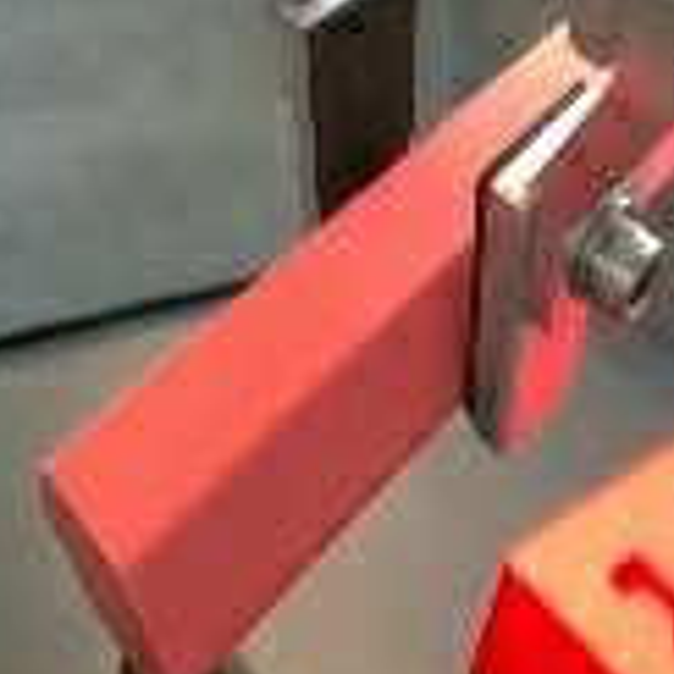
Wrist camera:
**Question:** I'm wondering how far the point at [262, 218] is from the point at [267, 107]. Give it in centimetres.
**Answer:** 5.5 cm

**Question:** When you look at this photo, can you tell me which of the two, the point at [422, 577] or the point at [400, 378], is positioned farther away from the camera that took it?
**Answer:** The point at [422, 577]

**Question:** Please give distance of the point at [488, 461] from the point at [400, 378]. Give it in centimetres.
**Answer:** 33.3 cm

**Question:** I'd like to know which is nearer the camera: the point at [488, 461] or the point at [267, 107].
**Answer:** The point at [488, 461]

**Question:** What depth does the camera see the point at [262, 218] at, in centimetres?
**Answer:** 51.9 cm

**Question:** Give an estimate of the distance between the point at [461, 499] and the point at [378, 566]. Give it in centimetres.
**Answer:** 6.5 cm

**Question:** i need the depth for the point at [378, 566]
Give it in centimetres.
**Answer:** 37.2 cm

